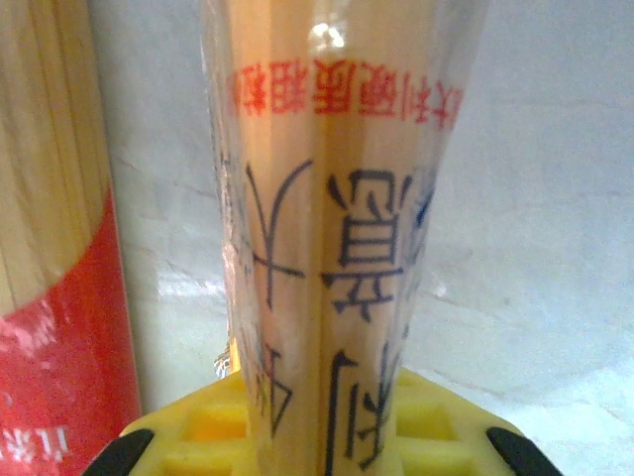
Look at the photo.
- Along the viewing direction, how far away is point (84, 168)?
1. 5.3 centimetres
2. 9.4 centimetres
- 2. 9.4 centimetres
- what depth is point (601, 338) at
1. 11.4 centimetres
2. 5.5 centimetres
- 1. 11.4 centimetres
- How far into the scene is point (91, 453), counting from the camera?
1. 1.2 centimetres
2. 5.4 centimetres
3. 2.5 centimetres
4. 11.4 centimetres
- 4. 11.4 centimetres
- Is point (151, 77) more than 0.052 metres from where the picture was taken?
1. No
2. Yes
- 2. Yes
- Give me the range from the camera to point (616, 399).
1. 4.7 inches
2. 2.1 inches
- 1. 4.7 inches
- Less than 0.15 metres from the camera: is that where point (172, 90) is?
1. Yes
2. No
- 1. Yes
